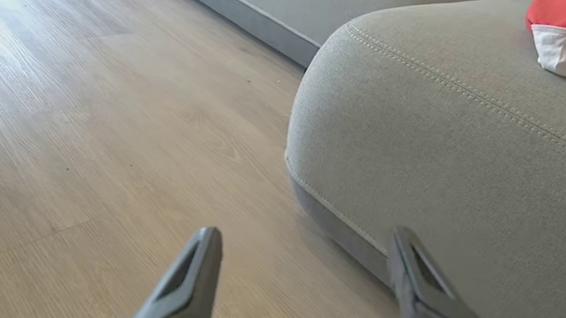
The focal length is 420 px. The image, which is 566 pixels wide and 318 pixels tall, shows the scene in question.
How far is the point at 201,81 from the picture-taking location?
1009 mm

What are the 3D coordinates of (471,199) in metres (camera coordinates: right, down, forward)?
(0.191, 0.041, 0.408)

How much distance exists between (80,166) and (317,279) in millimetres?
433

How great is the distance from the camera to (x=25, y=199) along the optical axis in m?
0.64

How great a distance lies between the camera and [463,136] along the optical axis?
0.40 metres

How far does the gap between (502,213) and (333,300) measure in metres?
0.28

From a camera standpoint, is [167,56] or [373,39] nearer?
[373,39]

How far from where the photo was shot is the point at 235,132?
0.86 metres

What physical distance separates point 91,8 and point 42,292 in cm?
94.0

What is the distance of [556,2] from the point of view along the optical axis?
438 mm

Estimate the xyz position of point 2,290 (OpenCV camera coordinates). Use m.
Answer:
(-0.342, 0.161, 0.520)

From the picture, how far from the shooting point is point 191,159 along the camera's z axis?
77.6 centimetres

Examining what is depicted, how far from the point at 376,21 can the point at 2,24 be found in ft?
3.23

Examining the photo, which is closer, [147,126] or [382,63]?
[382,63]

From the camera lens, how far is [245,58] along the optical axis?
1148 millimetres

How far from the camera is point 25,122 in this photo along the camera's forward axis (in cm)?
78.5

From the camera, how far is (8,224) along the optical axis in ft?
1.97

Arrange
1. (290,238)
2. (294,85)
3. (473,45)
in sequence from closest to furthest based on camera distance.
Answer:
(473,45)
(290,238)
(294,85)

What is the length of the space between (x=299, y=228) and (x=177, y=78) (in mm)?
519

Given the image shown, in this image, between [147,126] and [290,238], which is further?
[147,126]

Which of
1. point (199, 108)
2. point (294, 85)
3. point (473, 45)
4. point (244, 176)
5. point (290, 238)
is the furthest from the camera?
point (294, 85)

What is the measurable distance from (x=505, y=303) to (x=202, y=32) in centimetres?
107.3

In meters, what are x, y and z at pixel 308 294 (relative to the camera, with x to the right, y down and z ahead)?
(0.035, 0.192, 0.578)
